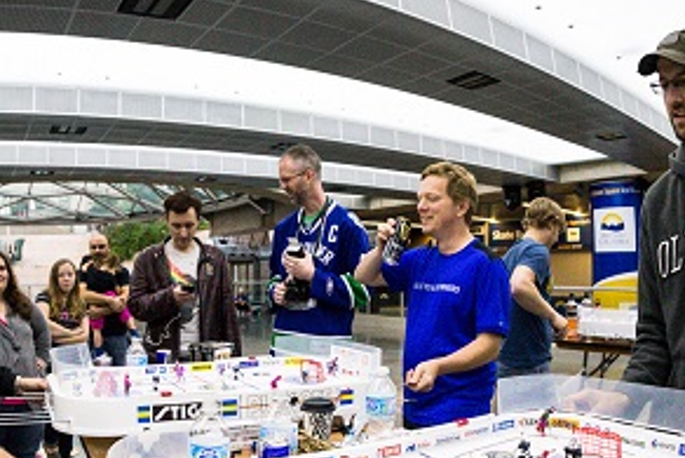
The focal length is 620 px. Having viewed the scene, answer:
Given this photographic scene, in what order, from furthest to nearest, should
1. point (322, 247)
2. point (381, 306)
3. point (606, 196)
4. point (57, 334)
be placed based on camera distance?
point (381, 306) > point (606, 196) > point (57, 334) > point (322, 247)

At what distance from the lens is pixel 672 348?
206cm

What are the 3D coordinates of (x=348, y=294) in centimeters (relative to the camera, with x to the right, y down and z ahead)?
(1, 33, 306)

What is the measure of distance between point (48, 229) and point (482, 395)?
28.7 metres

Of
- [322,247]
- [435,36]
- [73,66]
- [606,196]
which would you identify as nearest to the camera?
[322,247]

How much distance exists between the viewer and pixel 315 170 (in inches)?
124

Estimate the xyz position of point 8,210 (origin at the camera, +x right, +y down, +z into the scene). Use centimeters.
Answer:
(-1549, -95, 2641)

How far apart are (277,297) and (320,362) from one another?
52 centimetres

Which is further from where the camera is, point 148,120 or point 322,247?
point 148,120

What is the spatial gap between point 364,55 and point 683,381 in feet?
20.6

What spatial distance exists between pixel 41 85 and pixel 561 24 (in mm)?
7076

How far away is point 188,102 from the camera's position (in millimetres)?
10143

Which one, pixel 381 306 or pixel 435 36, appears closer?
pixel 435 36

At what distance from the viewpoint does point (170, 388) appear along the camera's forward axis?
2314 millimetres

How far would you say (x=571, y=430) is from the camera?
1873 mm

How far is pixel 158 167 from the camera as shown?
13.7 metres

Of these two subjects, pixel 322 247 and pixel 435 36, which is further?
pixel 435 36

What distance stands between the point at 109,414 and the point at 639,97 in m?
10.4

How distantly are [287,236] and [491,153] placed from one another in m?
11.7

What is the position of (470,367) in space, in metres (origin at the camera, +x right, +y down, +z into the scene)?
(0.43, 0.49, 2.25)

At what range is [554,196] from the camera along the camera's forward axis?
58.3 ft

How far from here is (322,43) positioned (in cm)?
728

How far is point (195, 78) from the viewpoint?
9.35 meters
